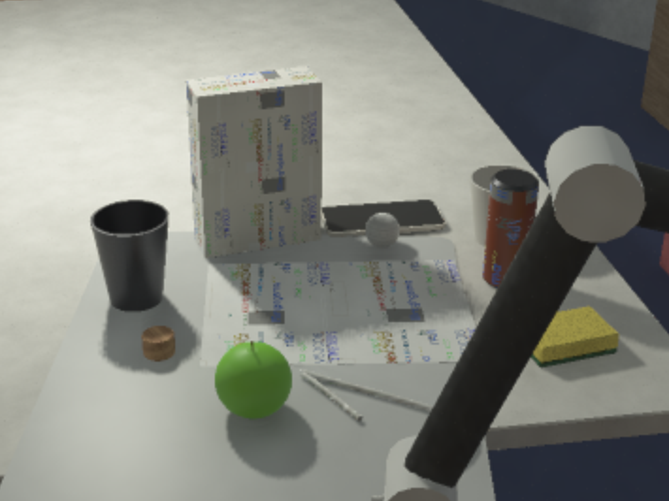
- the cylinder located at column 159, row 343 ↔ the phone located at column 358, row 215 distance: 38 cm
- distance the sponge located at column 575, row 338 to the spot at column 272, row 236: 39 cm
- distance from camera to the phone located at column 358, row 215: 139 cm
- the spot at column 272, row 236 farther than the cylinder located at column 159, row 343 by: 22 cm
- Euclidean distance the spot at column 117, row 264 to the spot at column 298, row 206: 26 cm
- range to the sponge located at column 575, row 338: 112 cm
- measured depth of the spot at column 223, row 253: 130 cm
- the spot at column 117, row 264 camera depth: 115 cm
